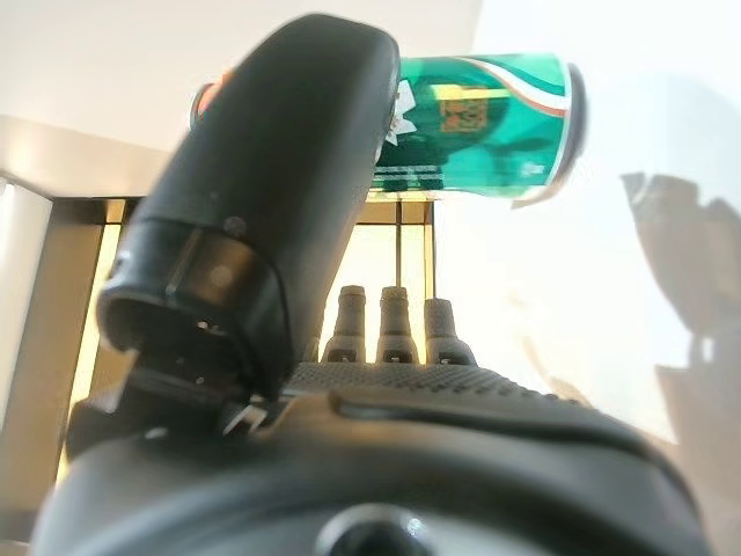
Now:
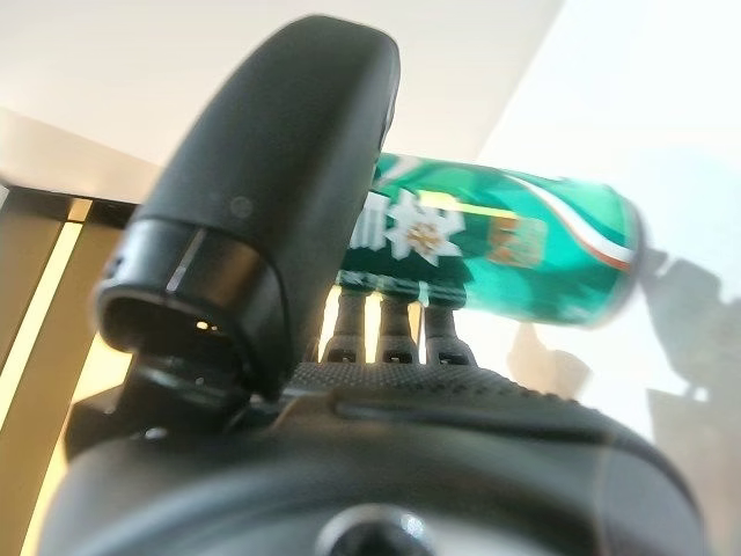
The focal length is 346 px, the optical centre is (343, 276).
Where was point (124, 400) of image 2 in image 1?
on the gripper
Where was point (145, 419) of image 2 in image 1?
on the gripper
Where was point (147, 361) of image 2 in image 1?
on the gripper
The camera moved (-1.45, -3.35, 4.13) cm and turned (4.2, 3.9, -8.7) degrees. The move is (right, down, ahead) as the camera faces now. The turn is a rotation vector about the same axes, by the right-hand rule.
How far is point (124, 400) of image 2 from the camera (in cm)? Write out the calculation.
Match in image 1: it moves with the camera, so can't triangulate
Depth ≈ 5.1 cm
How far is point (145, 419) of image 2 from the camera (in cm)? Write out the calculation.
Match in image 1: it moves with the camera, so can't triangulate
Depth ≈ 5.1 cm
